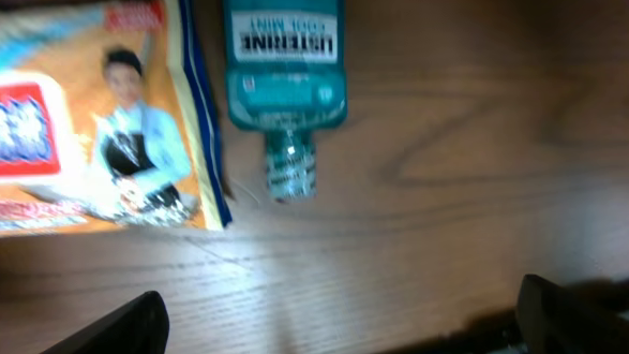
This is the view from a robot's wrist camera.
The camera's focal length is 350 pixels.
Measured in the wrist cam image, the packet at (107, 143)'s vertical distance from the end effector's aim line is 2.2 cm up.
The straight-line distance between the gripper tips and the Listerine bottle at (286, 87) is 13.1 cm.
I need to move sideways to line up with the packet at (107, 143), and the move is 10.8 cm to the left.
The along-axis distance from the fingertips to the packet at (107, 143) works out to 8.6 cm.
